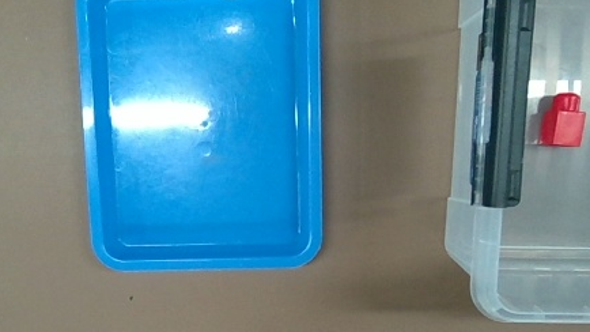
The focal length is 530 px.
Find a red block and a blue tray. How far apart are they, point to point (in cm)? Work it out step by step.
Red block: pixel (562, 121), depth: about 56.6 cm
Blue tray: pixel (201, 119), depth: about 61.1 cm
Offset across the image: about 39.4 cm
Depth offset = 61.1 - 56.6 = 4.5 cm
Total distance = sqrt(offset across the image^2 + depth offset^2) = sqrt(39.4^2 + 4.5^2) = 39.7 cm
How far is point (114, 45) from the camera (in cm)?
60.0
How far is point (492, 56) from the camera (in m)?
0.440
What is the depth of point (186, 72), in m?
0.604
